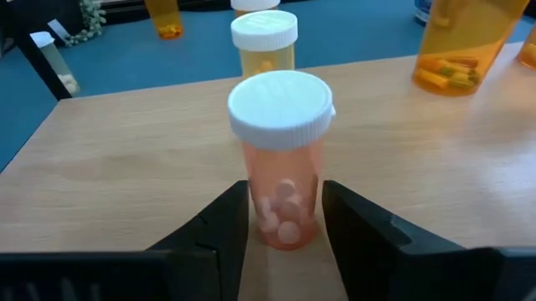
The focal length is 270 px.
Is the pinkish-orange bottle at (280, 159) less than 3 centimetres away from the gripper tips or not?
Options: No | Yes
No
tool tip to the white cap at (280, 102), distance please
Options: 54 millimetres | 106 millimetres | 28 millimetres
54 millimetres
